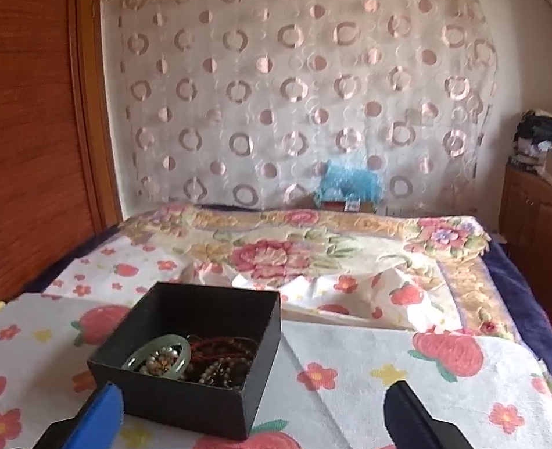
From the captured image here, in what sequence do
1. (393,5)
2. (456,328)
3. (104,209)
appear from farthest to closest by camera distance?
(393,5)
(104,209)
(456,328)

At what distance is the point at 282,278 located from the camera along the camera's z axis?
1.018 m

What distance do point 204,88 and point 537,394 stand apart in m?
2.143

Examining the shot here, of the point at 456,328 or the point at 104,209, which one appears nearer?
the point at 456,328

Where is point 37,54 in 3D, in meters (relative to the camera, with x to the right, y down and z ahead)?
(-0.781, -0.630, 0.926)

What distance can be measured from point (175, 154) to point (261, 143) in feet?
1.819

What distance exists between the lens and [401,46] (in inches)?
69.45

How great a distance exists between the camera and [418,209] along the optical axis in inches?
79.80

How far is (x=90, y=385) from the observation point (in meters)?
0.275

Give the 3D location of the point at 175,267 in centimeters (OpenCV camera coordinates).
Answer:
(-31.9, 13.0, 109.9)

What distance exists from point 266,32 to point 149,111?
87.8 centimetres

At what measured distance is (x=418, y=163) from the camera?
6.422 feet

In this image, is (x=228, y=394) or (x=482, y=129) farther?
(x=482, y=129)

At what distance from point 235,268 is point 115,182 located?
63.19 inches

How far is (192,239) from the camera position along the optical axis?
129.9 cm

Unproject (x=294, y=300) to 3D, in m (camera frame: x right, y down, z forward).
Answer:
(0.046, 0.190, 0.881)

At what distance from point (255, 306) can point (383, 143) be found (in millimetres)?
1879

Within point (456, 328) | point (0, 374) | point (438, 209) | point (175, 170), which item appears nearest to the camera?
point (0, 374)

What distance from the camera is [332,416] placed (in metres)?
0.248

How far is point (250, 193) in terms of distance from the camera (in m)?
2.214

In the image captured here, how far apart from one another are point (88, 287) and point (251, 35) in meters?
1.673

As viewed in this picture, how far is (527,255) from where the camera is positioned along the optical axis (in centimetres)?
156.9

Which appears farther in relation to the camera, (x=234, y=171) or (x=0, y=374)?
(x=234, y=171)
